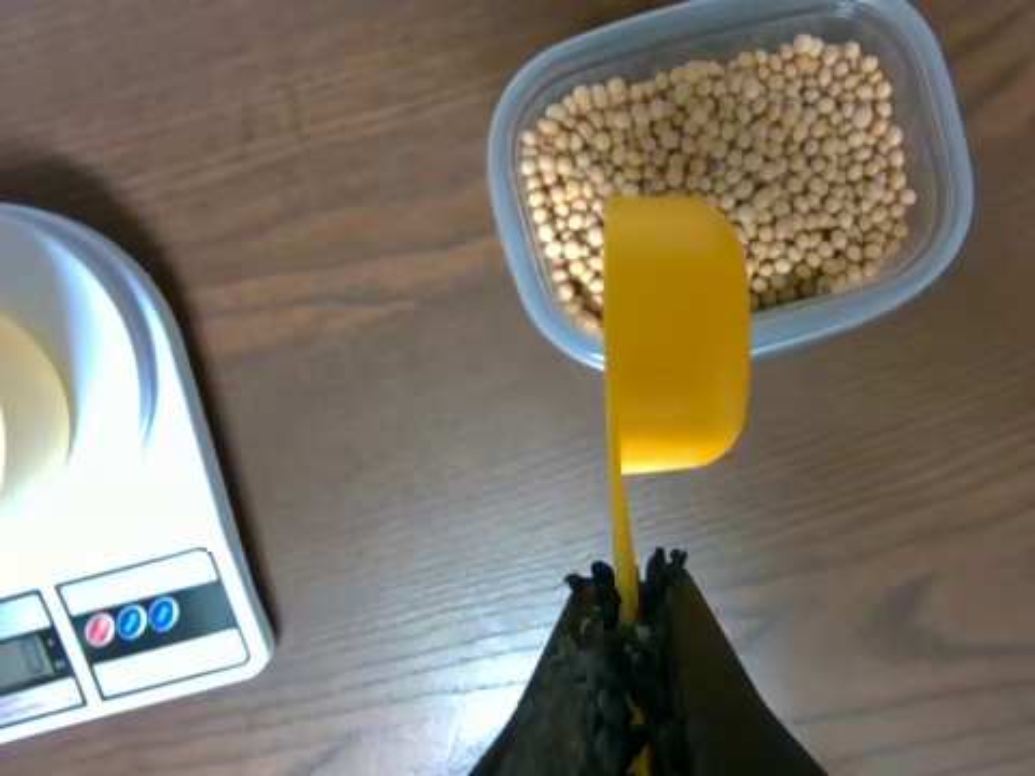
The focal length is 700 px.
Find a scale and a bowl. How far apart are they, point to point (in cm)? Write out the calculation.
Scale: pixel (100, 617), depth ≈ 29.2 cm
Bowl: pixel (891, 39), depth ≈ 24.2 cm
Offset in the image plane ≈ 38.2 cm
Depth offset = 29.2 − 24.2 = 5.0 cm
Total distance = √(offset in the image plane² + depth offset²) = √(38.2² + 5.0²) = 38.5 cm
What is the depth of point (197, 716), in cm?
31.3
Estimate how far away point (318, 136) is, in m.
0.306
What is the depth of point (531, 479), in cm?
31.1
